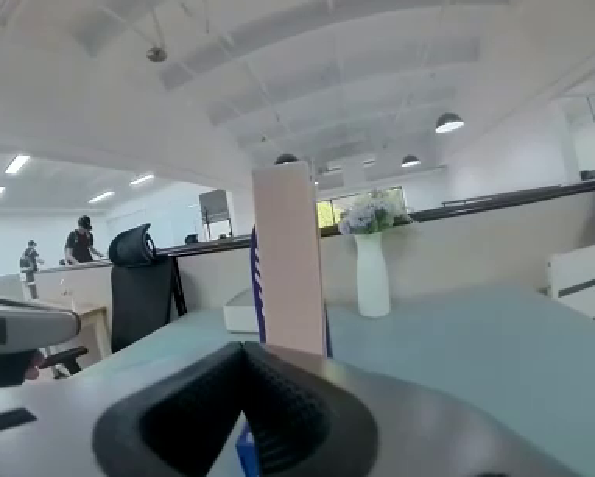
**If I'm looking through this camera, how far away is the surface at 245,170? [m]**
6.23m

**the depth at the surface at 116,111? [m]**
2.34m

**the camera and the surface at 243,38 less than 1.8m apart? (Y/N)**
N

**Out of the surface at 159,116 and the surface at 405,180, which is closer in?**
the surface at 159,116

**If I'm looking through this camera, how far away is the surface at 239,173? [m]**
5.92m

